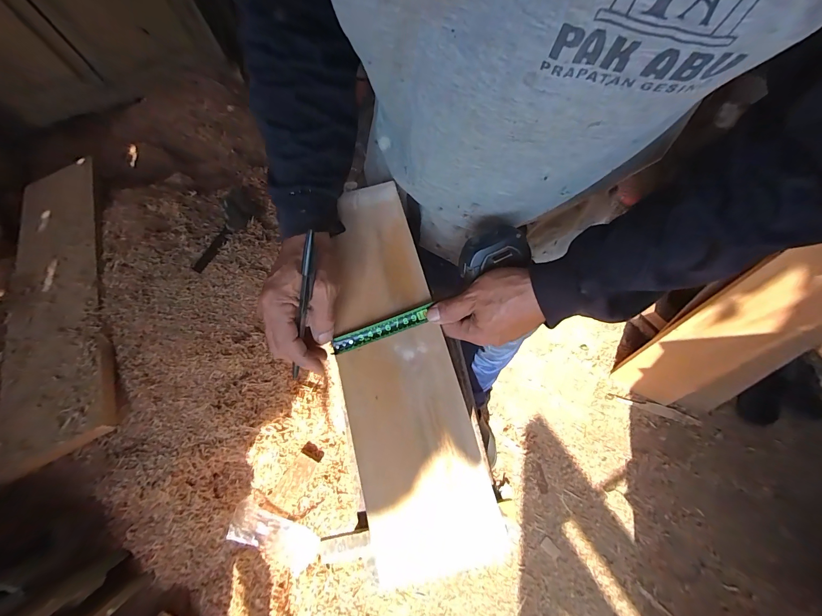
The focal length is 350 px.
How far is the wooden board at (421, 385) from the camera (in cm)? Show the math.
Opposite edges: (343, 195), (450, 575)
Actual size ≈ 41.2 cm
Apparent size = √((450 - 343)² + (575 - 195)²) = 395 px
Distance from the camera = focal length × actual size / apparent size = 350 × 41.2 / 395 = 36.5 cm
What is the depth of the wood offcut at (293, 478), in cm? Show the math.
Opposite edges: (317, 447), (278, 508)
Actual size ≈ 19.8 cm
Apparent size = √((317 - 278)² + (508 - 447)²) = 72 px
Distance from the camera = focal length × actual size / apparent size = 350 × 19.8 / 72 = 96.2 cm
